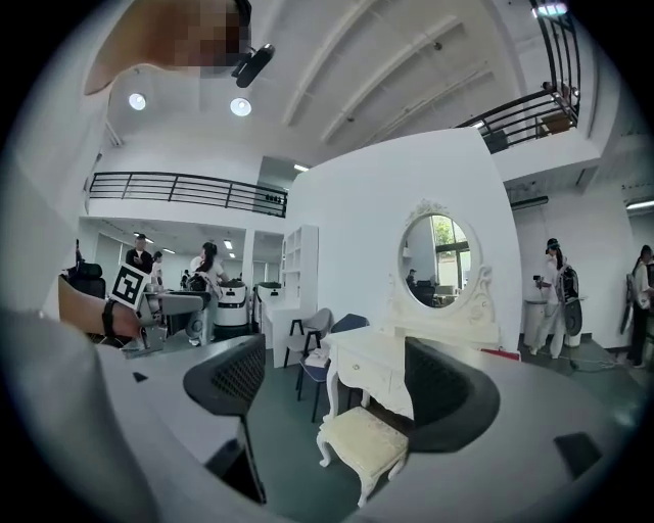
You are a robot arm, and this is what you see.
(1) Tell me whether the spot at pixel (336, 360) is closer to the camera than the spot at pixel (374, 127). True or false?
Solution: True.
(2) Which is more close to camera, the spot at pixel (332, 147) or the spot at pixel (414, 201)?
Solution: spot at pixel (414, 201)
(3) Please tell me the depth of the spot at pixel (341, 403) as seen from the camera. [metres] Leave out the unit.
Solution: 1.08
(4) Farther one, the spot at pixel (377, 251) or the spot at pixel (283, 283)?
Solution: spot at pixel (283, 283)
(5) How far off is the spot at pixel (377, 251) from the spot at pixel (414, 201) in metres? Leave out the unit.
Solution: 0.47
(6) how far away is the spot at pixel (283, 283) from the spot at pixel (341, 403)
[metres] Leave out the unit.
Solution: 2.05
